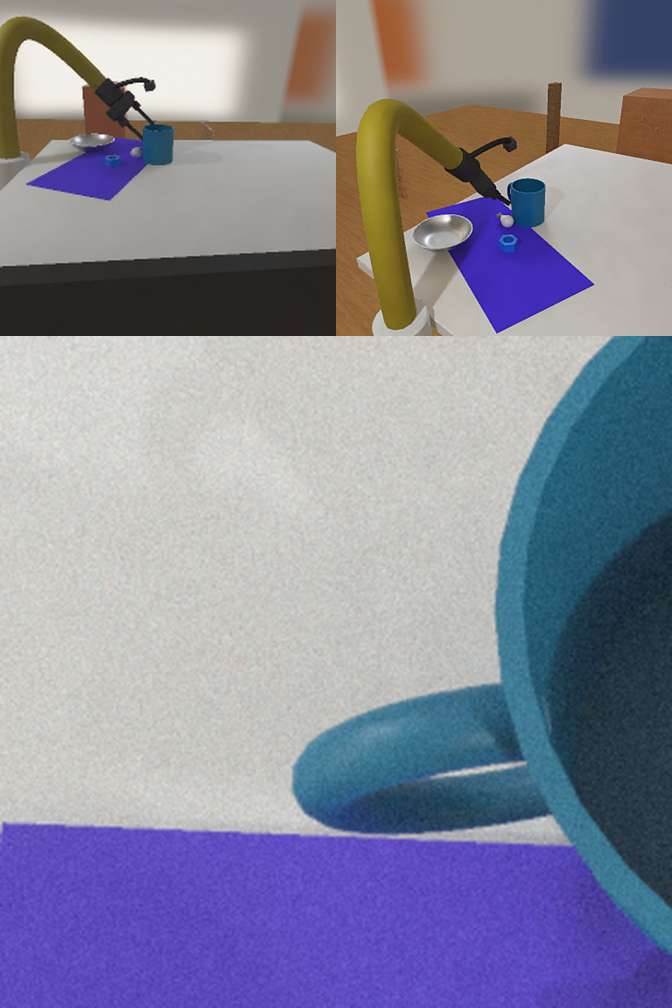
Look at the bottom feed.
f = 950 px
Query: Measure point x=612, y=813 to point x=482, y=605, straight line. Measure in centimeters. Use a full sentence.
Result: A straight line from point x=612, y=813 to point x=482, y=605 would be 5.3 centimeters long.
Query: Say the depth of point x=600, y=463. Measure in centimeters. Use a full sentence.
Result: In camera coordinates, point x=600, y=463 has a depth of 12.0 centimeters.
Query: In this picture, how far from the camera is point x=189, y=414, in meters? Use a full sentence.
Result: The camera is separated from point x=189, y=414 by 0.244 meters.
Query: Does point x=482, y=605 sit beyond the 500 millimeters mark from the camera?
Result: no
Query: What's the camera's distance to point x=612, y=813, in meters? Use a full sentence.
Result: Point x=612, y=813 appears at a camera distance of 0.182 meters.
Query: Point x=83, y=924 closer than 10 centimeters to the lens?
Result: no
